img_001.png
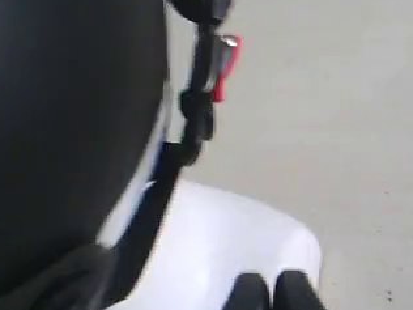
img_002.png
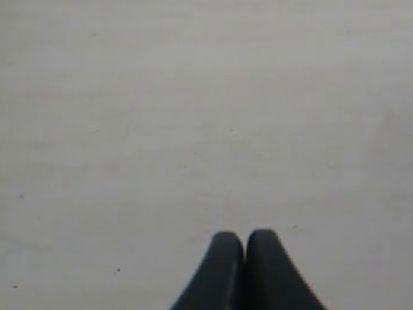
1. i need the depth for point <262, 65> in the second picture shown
20.4 inches.
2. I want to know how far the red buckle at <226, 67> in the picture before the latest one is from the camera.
10.6 inches.
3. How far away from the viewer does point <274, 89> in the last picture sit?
19.1 inches.
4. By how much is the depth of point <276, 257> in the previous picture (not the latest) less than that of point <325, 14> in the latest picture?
8.3 inches.
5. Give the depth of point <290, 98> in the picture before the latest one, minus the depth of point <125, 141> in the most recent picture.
3.3 inches.
